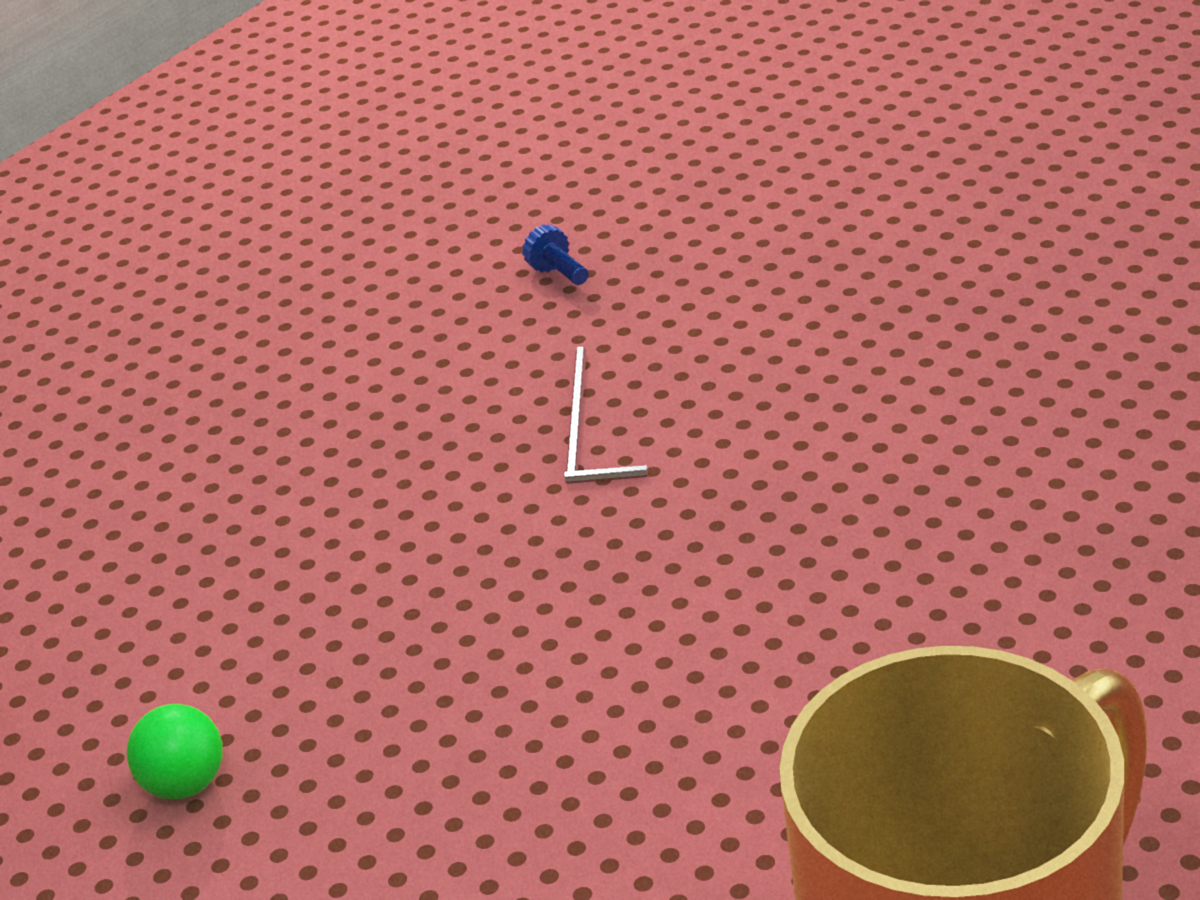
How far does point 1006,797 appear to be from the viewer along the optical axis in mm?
559

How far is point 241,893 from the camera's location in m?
0.655

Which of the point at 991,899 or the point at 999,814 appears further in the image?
the point at 999,814

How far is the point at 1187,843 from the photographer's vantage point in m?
0.622

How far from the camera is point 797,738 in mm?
518

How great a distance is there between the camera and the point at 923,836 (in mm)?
574

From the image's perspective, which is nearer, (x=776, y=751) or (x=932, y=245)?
(x=776, y=751)

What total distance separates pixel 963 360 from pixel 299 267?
289mm

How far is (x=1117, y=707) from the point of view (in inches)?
21.68

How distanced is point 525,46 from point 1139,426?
41.0cm

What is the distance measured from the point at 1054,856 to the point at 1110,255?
353mm

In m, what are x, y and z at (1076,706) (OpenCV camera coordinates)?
(0.113, 0.061, 0.518)

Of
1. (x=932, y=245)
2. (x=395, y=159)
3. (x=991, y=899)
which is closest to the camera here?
(x=991, y=899)

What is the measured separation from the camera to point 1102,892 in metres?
0.497

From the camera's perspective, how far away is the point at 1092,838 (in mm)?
483

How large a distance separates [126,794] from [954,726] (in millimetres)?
283

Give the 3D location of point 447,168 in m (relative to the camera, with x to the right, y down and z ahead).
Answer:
(-0.068, -0.125, 0.976)
